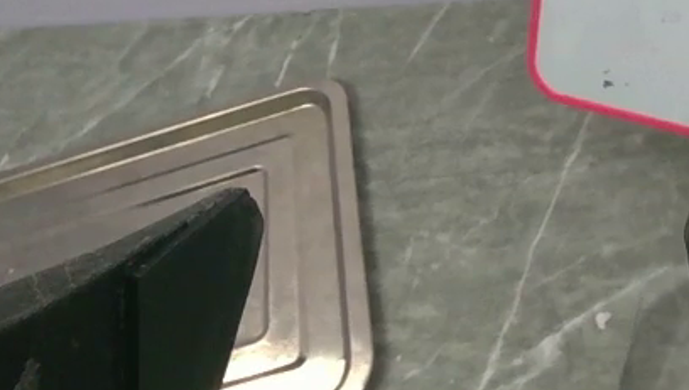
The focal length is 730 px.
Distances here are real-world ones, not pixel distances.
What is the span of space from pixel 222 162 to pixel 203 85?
0.289 feet

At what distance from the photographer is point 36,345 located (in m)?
0.091

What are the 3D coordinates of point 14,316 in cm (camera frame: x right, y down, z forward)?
(-3.7, 1.3, 9.5)

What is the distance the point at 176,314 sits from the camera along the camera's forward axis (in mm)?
124

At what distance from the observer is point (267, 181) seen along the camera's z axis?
1.744 feet

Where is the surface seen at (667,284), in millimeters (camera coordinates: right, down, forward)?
(175, 50, 381)

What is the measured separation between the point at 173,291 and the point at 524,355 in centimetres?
30.7

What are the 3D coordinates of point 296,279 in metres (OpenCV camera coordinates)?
(-0.027, 0.051, 0.479)

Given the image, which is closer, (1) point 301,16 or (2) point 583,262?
(2) point 583,262

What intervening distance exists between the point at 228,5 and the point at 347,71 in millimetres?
150

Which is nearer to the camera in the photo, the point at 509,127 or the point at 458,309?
the point at 458,309

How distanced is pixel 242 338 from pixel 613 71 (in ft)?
0.894

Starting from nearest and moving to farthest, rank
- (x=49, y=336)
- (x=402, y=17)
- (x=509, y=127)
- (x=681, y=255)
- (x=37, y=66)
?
(x=49, y=336) → (x=681, y=255) → (x=509, y=127) → (x=402, y=17) → (x=37, y=66)

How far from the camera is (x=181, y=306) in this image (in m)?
0.126

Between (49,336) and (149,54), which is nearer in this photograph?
(49,336)

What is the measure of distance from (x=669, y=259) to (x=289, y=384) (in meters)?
0.226

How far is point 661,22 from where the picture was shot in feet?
1.222

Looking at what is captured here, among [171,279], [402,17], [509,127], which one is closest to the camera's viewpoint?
[171,279]

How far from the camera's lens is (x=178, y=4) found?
0.667 m

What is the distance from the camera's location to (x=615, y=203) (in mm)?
418

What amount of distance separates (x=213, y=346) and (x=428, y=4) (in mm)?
475

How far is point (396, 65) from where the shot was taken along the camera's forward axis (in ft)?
1.795

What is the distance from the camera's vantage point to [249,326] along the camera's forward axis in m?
0.474
